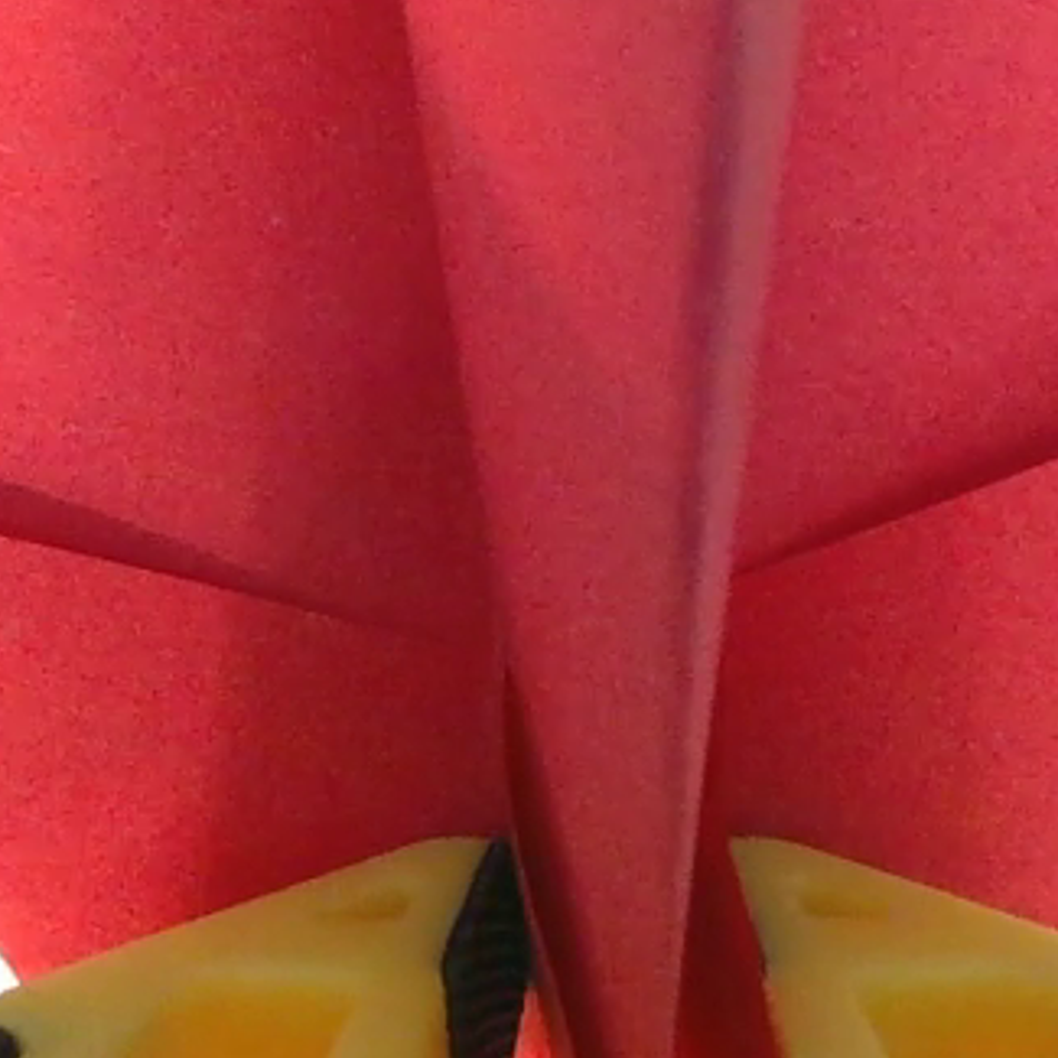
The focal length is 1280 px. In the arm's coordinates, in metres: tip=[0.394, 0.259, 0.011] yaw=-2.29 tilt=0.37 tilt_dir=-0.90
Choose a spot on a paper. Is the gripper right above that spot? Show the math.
Paper: pixel (545, 242)
Spot straight below the gripper: (599, 899)
Error right in the image ≈ -0.003 m
Error up in the image ≈ 0.046 m
Image right, in the arm's axes = (cos(yaw), sin(yaw)) = (cos(-2.29), sin(-2.29)) = (-0.659, -0.752)
Image up, in the arm's axes = (-sin(yaw), cos(yaw)) = (0.752, -0.659)
Move = error right · image right + error up · image up = -0.003 · (-0.659, -0.752) + 0.046 · (0.752, -0.659) = (0.037, -0.028) m
Target = tip + move = (0.394, 0.259) + (0.037, -0.028) = (0.431, 0.231) m
Distance to move = √(0.037² + (-0.028)²) = 0.046 m
Lined up (within 0.02 m)? 0.046 ≥ 0.02, so no
